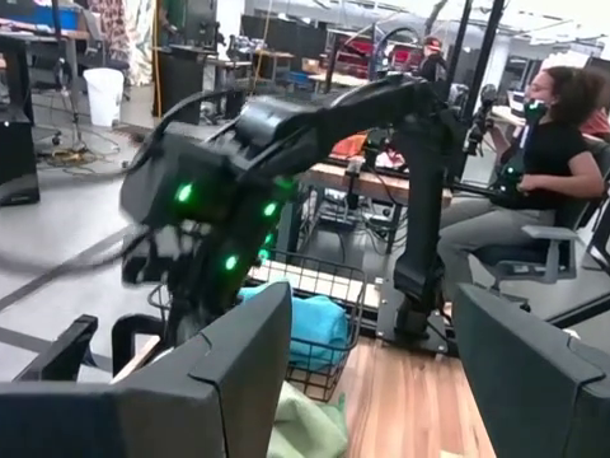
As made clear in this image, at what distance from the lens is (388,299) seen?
0.814m

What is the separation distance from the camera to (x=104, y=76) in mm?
4902

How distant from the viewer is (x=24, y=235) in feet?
8.665

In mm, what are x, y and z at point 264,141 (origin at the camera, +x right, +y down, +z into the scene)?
(-33, -74, 354)

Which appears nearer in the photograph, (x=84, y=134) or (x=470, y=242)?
(x=470, y=242)

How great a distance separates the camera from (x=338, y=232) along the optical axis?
9.631 feet

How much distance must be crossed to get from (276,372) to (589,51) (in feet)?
16.695

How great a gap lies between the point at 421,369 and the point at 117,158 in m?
4.179

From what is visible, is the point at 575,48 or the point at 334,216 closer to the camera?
the point at 334,216

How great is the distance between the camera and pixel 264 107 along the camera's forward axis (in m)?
0.371

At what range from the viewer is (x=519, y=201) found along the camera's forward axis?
178.9 centimetres

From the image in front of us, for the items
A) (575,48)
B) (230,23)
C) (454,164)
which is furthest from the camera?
(230,23)

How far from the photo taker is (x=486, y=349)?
0.274 feet

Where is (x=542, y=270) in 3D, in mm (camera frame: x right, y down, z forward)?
(1077, 188, 1777)

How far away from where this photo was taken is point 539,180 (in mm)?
1658

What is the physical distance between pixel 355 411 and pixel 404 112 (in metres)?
0.411

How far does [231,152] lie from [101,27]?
5.906 meters

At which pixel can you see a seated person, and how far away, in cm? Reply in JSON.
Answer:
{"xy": [540, 164], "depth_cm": 171.1}
